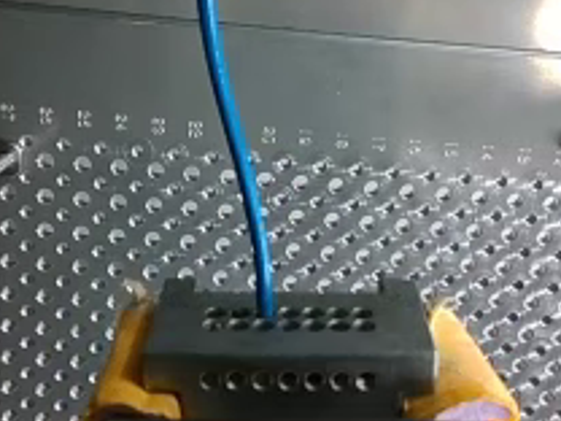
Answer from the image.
Question: How far does pixel [22, 203] sit from pixel [519, 265], in meters? Return JSON.
Answer: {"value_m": 0.281}

Question: Based on this photo, what's the distance between pixel [346, 95] and pixel [22, 265], in meters? Return JSON.
Answer: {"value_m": 0.205}

Question: Give me the depth of pixel [546, 138]. (in meters) Return JSON.
Answer: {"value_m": 0.442}

Question: How much distance lies between pixel [149, 152] and pixel [546, 138], point to point, in meters? Return JSON.
Answer: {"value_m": 0.215}

